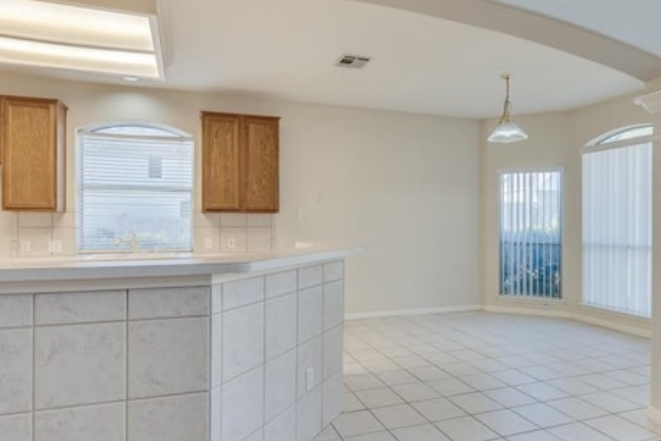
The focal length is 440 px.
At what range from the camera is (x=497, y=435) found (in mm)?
2564

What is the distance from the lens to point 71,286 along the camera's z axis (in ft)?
4.88

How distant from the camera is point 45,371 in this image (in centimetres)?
148

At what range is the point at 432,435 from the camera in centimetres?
256

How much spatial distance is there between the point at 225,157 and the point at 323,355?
112 inches

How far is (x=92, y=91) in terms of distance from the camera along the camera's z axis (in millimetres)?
4570

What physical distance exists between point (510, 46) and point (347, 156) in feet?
8.05

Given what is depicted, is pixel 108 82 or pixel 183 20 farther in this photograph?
pixel 108 82

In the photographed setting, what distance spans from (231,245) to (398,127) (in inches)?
104

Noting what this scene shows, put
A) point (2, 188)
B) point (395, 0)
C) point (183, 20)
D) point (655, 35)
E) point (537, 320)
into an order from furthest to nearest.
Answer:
point (537, 320), point (2, 188), point (183, 20), point (655, 35), point (395, 0)

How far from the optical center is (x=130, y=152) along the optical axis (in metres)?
4.78

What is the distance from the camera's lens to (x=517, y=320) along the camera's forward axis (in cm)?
552

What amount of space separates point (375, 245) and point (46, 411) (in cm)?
449

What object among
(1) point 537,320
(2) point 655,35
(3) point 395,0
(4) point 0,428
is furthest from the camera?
(1) point 537,320

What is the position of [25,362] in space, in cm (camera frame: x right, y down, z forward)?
(-101, 47, 146)

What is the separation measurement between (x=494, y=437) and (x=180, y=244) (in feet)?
12.0

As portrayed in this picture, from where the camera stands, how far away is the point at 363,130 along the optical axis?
5.63m

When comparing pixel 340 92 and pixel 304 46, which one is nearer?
pixel 304 46

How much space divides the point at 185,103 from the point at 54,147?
4.53 feet

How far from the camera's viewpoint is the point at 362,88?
477 centimetres

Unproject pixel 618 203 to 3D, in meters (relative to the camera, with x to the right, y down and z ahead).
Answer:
(3.33, -0.19, 5.02)

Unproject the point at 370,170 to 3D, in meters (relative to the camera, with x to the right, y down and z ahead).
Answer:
(0.53, -0.64, 5.67)

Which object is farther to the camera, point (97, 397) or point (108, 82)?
point (108, 82)
